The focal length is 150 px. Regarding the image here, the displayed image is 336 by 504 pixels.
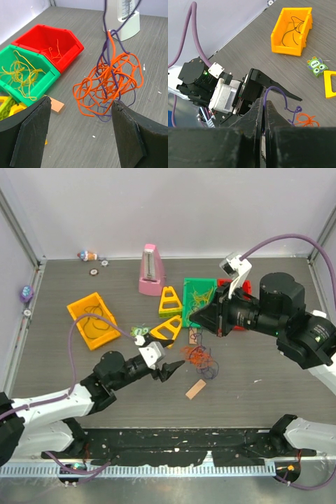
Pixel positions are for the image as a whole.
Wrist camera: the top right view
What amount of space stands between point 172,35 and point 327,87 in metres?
0.677

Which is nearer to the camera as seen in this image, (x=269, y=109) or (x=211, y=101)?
(x=269, y=109)

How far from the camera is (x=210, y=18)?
732 mm

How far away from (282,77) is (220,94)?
376 millimetres

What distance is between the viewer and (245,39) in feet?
2.424

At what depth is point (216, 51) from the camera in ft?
2.843

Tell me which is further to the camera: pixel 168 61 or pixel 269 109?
pixel 168 61

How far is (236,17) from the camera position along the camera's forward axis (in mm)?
789

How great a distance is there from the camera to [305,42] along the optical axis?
0.557 m

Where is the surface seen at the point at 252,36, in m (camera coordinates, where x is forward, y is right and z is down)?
(0.726, 0.002, -0.226)

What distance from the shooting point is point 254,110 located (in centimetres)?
10.9

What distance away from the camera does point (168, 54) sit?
2.474 ft

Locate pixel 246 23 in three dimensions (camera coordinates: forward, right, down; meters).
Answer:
(0.779, -0.024, -0.308)

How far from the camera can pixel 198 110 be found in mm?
696

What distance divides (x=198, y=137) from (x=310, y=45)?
1.990ft

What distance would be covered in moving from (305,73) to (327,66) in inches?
3.12

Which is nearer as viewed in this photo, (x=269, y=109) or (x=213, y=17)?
(x=269, y=109)
